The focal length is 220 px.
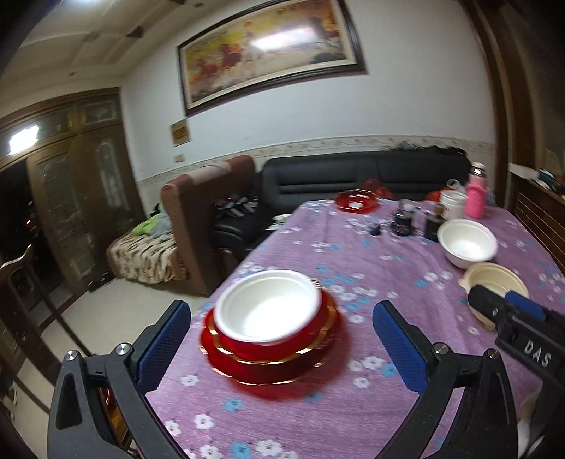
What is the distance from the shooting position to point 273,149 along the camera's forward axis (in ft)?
6.269

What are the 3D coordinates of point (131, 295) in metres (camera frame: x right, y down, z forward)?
(-1.520, 0.578, 1.749)

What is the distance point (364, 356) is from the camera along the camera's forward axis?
0.254 meters

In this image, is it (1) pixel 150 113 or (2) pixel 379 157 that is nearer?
(2) pixel 379 157

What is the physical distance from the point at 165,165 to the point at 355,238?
2737mm

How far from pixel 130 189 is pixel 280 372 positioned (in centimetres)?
345.3

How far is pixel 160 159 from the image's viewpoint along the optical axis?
245.0cm

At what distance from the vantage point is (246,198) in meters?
1.660

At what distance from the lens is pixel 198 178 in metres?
1.345

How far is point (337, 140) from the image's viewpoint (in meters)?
1.681

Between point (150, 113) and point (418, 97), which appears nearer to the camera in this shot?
point (418, 97)

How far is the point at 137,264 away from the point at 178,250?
28.44 inches

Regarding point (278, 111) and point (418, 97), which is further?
point (278, 111)

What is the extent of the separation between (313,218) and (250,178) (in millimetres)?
1329

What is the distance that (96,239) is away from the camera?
2141mm

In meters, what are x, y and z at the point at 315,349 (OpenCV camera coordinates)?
(0.037, 0.123, 0.215)

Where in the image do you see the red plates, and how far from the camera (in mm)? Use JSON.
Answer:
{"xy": [272, 357], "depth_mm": 207}

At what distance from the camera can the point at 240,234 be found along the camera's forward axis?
4.647 feet
